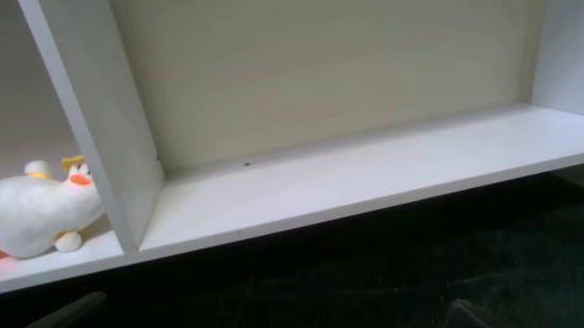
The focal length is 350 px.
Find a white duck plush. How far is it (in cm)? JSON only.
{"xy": [36, 209], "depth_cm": 30.8}
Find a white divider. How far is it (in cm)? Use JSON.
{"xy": [73, 28], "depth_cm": 27.4}
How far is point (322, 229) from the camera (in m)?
0.448
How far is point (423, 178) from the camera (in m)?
0.337
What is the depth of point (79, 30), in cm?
28.2
